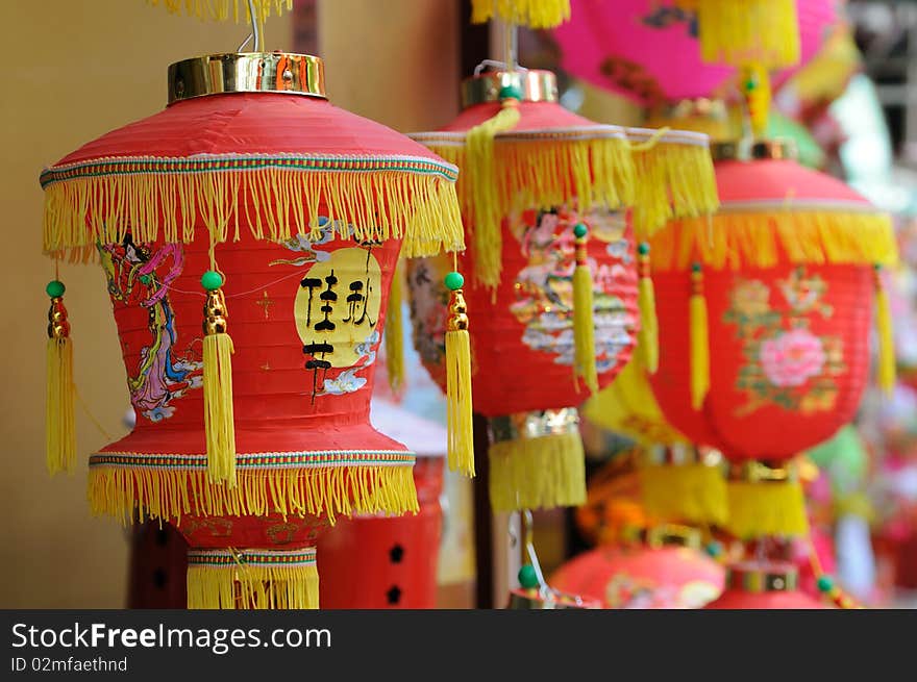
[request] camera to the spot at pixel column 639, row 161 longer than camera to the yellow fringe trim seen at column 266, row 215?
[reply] Yes
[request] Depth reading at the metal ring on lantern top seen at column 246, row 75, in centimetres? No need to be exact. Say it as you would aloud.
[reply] One hundred forty-nine centimetres
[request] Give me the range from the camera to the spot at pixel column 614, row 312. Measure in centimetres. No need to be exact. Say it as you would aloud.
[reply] One hundred seventy-five centimetres
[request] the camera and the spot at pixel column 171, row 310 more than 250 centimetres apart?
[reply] No
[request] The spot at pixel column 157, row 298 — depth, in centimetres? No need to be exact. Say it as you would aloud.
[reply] One hundred forty-five centimetres
